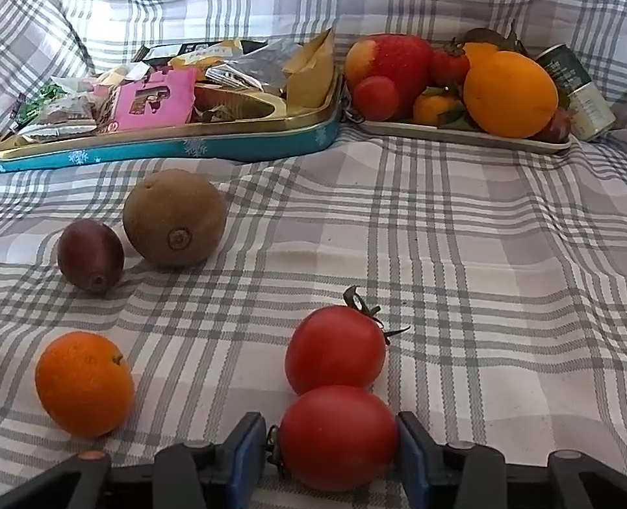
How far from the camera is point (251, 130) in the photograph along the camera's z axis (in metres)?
0.325

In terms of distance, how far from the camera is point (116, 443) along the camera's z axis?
16.1 centimetres

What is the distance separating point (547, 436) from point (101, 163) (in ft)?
1.078

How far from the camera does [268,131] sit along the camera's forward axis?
325 millimetres

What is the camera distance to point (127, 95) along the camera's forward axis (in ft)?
1.175

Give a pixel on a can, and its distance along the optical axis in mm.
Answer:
(579,93), 397 mm

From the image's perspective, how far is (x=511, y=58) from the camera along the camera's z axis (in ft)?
1.052

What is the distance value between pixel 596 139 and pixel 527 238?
0.237 m

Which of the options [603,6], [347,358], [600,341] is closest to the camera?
[347,358]

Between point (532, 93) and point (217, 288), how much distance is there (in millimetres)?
258

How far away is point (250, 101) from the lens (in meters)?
0.346

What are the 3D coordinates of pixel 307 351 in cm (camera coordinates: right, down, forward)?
(-0.2, 3.4, 16.7)

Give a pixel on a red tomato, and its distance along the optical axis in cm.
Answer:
(338,437), 12.0 cm

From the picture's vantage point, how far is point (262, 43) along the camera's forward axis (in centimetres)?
49.2

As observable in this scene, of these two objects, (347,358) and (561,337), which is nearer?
(347,358)

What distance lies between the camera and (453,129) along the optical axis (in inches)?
13.94

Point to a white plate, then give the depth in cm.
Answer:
[465,135], 35.0 cm

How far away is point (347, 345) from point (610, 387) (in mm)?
112

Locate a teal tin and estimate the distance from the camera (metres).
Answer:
(192,146), 0.328 metres

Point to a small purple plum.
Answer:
(89, 255)

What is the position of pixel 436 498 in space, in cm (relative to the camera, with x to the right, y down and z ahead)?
(2.5, 5.0, 8.9)

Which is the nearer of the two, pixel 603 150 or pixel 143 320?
pixel 143 320

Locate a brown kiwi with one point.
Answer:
(174,217)
